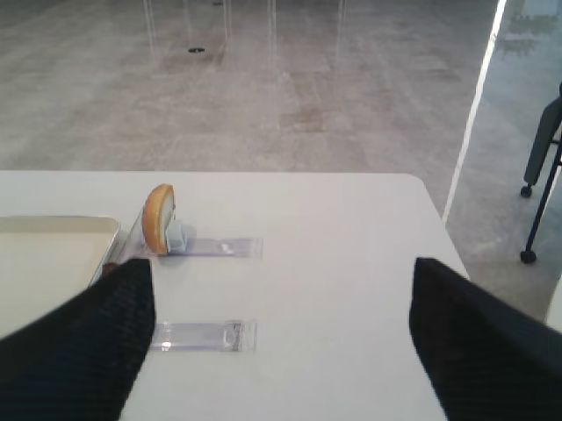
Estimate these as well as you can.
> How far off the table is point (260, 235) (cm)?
It's 0.0 cm up.
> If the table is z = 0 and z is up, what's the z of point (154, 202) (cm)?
Its height is 8.9 cm.
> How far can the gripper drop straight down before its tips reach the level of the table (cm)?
The drop is 31.0 cm.
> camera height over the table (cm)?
The camera is at 39.9 cm.
